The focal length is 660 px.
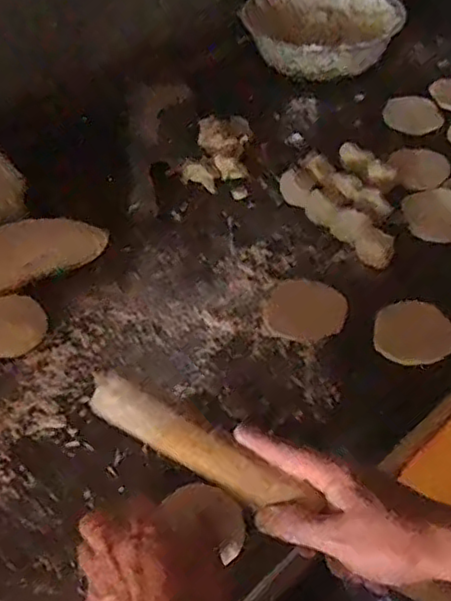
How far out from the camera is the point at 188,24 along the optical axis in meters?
0.916

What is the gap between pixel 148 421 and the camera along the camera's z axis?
0.474 m

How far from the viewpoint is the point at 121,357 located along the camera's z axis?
612 mm

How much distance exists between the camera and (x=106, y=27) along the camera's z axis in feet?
2.829

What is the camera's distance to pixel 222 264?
70.2cm

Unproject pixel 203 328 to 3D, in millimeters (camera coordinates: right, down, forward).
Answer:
(-21, 28, 639)

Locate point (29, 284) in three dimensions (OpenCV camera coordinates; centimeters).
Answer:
(-19.3, -1.5, 65.7)

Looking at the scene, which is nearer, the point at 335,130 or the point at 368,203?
the point at 368,203

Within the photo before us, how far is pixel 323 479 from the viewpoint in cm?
41.7

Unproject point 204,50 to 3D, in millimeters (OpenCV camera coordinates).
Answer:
(-28, -334, 917)

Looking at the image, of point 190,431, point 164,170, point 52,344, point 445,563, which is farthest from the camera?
point 164,170

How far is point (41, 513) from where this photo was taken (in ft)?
1.657

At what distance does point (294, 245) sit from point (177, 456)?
1.084 feet

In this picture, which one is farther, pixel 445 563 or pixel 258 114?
pixel 258 114

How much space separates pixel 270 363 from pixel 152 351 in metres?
0.111

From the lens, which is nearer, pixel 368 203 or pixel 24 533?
pixel 24 533

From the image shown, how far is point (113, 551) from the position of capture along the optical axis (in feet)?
1.358

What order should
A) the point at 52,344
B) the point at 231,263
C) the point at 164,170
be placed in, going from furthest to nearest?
the point at 164,170 → the point at 231,263 → the point at 52,344

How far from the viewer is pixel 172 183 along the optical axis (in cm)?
79.0

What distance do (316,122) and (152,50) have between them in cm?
23.4

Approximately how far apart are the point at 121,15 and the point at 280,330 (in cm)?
49.2

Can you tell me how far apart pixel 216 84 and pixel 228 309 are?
392 millimetres

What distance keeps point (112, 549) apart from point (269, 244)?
399 millimetres
